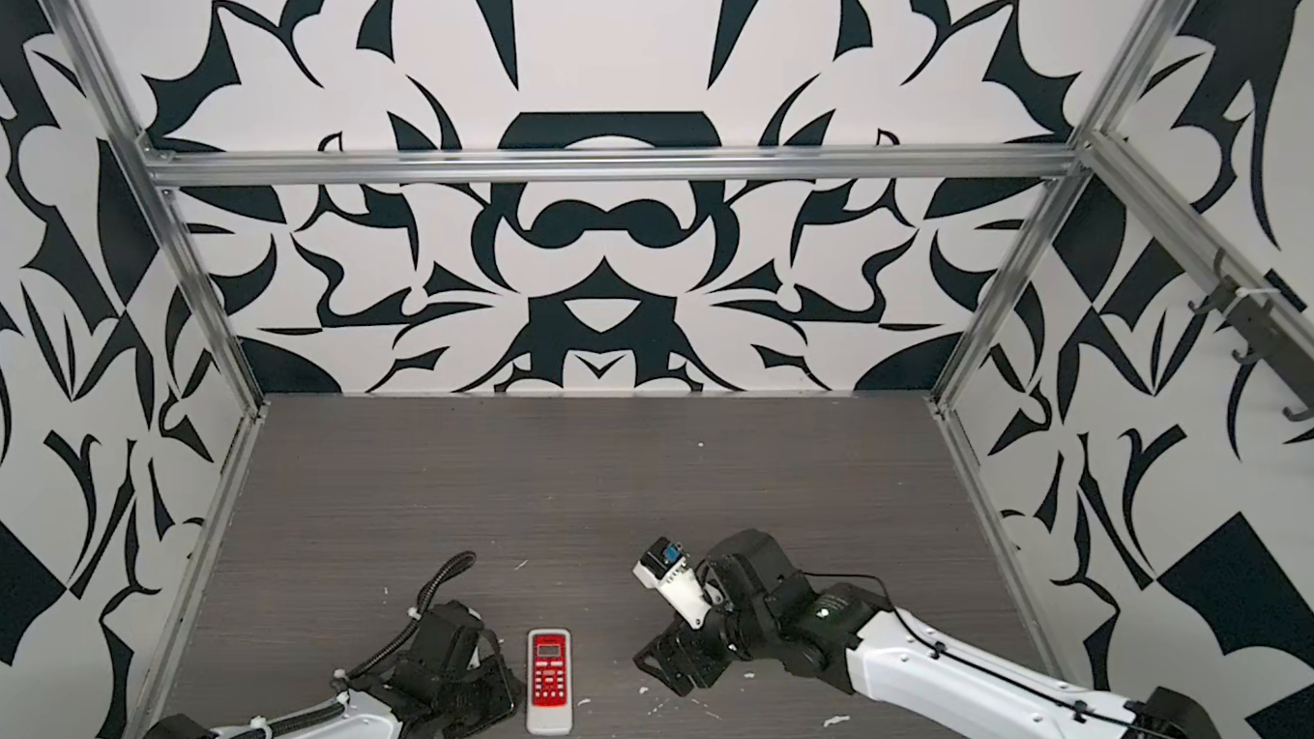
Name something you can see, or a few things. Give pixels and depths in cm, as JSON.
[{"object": "aluminium frame rail", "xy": [572, 166], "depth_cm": 96.8}]
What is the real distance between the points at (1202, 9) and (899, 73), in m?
0.300
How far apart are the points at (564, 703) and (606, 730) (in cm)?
6.0
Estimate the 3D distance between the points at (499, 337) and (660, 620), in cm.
60.2
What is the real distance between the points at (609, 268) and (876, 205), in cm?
38.0
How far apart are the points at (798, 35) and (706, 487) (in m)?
0.601
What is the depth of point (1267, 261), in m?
0.707
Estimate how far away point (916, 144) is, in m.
0.949
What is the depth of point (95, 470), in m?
0.873
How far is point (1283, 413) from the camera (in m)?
0.633
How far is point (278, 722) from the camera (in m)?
0.530
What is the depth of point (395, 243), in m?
1.053
